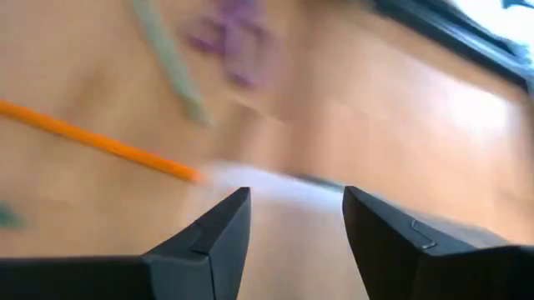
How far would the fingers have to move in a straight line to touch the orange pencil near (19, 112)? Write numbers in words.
one hundred seventy-nine millimetres
